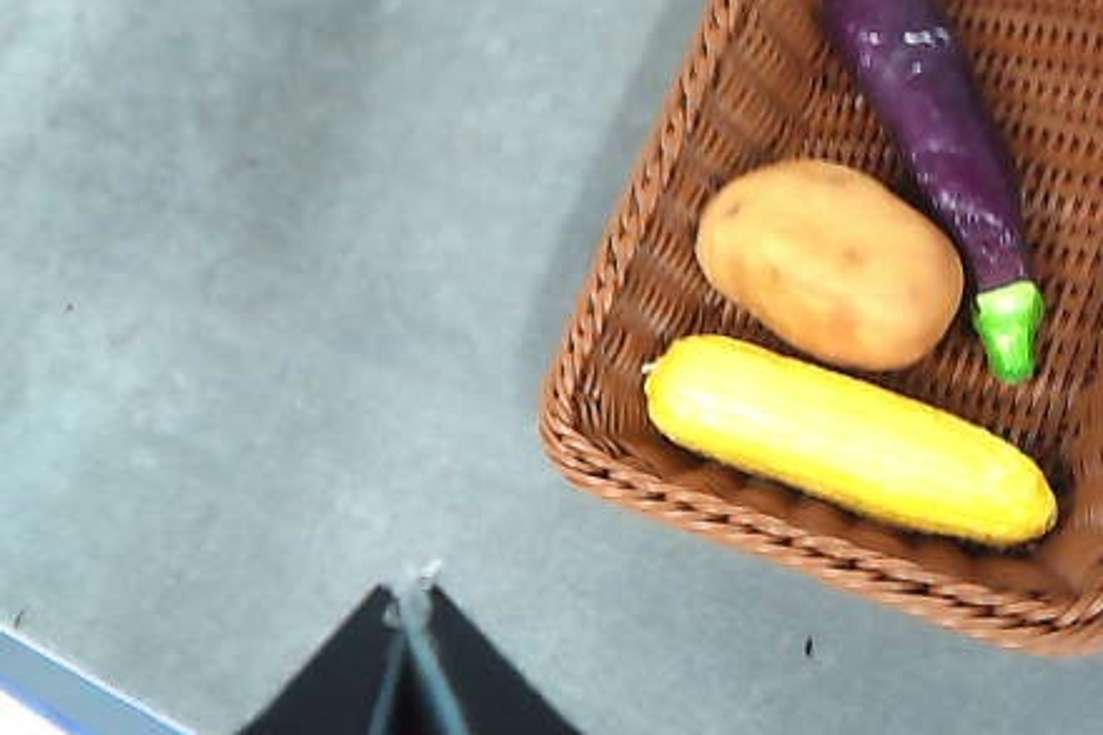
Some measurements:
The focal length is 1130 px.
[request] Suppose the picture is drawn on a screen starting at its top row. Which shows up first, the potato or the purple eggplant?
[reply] the purple eggplant
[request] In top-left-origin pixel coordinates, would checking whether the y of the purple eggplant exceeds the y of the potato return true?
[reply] no
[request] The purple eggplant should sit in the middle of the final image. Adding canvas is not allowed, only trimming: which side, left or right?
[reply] left
